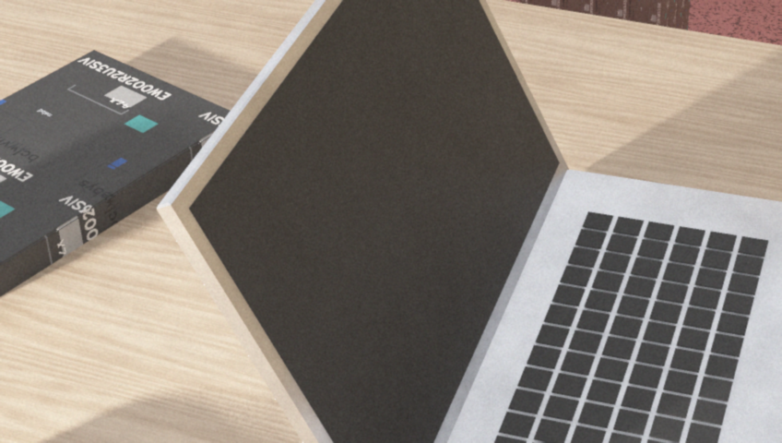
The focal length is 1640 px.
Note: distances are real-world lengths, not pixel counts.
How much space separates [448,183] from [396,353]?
0.126 metres

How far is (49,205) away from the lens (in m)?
1.032

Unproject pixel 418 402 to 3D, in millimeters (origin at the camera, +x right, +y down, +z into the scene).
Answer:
(14, 93, 842)

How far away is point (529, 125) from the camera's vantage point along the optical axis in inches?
40.33

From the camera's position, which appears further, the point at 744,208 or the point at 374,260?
the point at 744,208

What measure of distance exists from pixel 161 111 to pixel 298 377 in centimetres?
40.6

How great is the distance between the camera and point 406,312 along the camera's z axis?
851 mm

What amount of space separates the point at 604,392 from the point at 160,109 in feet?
1.304

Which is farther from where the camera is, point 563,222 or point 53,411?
point 563,222

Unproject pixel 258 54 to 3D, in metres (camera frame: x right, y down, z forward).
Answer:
(-0.098, -0.124, 1.219)

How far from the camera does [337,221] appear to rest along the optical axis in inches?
32.01

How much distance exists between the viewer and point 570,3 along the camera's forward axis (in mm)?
2733

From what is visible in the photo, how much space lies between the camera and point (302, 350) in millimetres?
764

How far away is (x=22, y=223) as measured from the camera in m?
1.017

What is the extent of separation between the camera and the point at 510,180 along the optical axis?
3.233ft

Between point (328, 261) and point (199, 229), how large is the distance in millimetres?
98

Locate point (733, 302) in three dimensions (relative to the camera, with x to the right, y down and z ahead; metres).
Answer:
(0.197, 0.046, 0.942)

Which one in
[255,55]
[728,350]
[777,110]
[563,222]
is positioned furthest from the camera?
[255,55]

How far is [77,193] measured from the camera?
104.2cm

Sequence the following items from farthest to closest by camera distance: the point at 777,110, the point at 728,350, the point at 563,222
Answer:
the point at 777,110 > the point at 563,222 > the point at 728,350

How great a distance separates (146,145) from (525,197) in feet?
0.855

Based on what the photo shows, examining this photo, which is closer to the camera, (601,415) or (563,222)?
(601,415)

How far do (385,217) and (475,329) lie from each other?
0.098 meters
